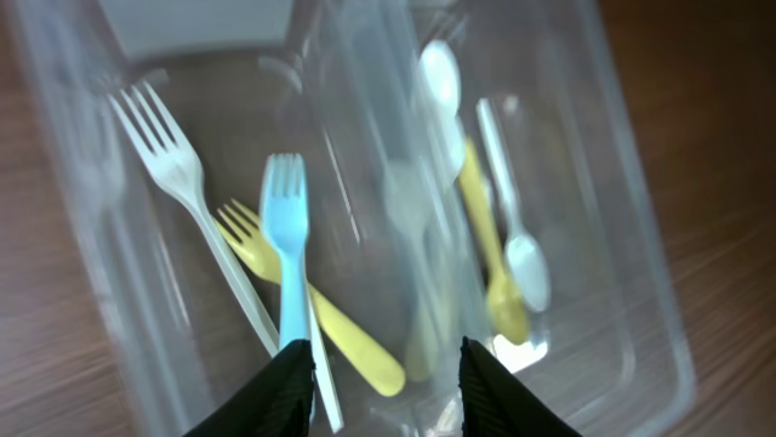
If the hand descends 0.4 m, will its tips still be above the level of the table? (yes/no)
no
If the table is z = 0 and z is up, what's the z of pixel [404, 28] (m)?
0.000 m
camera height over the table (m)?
0.254 m
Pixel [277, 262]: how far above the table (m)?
0.022 m
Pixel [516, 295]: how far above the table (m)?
0.016 m
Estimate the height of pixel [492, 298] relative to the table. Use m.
0.016 m
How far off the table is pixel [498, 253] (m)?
0.019 m
